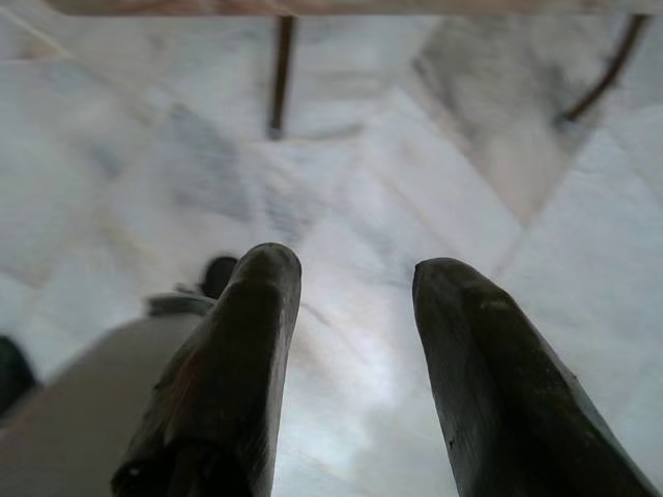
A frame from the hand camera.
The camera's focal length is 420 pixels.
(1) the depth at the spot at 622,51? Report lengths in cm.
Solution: Roughly 56.6 cm.
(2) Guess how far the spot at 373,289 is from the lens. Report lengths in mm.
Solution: Approximately 664 mm.
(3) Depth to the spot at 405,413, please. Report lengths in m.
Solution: 0.672 m or so.
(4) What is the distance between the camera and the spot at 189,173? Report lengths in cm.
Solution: Close to 62.6 cm.
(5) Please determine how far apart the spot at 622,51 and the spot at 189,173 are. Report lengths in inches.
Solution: ~25.1 in
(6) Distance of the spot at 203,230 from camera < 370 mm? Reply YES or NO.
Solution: NO
